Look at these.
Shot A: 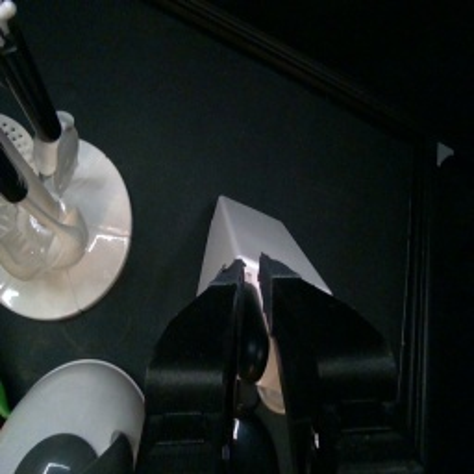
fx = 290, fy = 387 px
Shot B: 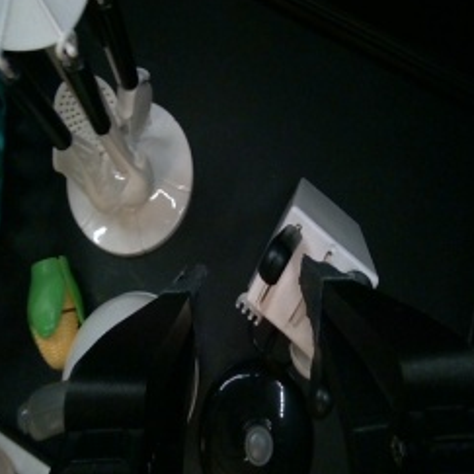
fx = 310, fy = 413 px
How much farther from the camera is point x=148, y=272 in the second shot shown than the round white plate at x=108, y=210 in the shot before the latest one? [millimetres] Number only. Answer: 43
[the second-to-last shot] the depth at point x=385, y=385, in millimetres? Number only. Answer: 71
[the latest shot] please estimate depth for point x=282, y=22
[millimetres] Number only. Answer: 390
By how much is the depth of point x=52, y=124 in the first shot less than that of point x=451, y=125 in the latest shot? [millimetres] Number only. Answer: 202
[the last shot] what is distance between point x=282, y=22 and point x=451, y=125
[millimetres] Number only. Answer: 230
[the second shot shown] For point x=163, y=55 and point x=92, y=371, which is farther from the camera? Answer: point x=163, y=55
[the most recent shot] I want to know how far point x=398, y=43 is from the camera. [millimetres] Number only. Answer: 370
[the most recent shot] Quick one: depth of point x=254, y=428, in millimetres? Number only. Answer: 282
